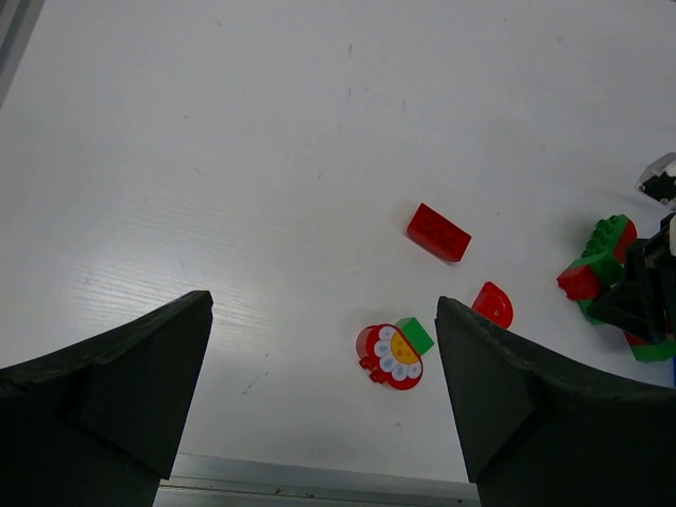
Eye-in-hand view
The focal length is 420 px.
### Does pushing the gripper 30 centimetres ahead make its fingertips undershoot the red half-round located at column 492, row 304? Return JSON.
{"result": false}

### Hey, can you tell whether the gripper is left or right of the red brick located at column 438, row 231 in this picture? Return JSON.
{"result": "left"}

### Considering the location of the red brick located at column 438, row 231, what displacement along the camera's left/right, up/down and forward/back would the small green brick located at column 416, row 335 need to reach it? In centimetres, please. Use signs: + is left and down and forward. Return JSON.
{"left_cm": -3.0, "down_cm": -9.7, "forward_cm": 4.3}

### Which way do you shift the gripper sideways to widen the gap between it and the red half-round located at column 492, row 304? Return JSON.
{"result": "left"}

